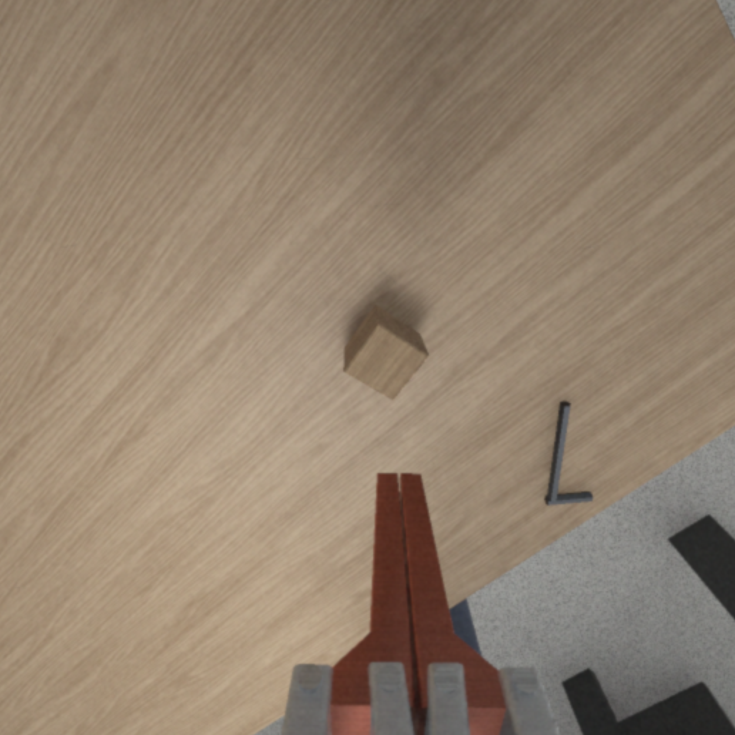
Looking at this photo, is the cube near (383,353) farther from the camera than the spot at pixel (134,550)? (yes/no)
No.

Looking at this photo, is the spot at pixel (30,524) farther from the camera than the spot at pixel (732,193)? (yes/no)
Yes.

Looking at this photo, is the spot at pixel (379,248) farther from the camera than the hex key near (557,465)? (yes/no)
No.

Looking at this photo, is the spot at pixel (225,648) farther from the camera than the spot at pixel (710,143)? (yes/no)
Yes.

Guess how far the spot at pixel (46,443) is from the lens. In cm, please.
Roughly 28 centimeters.

